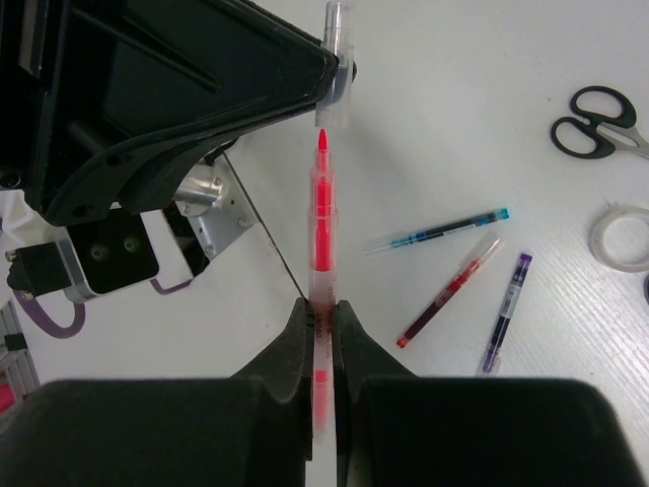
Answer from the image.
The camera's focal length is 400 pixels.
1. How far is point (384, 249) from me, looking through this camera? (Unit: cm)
roughly 40.5 cm
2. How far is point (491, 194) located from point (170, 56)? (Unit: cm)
roughly 31.2 cm
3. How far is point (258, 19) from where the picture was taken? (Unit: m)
roughly 0.107 m
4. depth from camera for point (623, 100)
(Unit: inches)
roughly 12.5 in
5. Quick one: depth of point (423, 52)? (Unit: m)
roughly 0.393 m
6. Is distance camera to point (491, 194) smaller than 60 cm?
yes
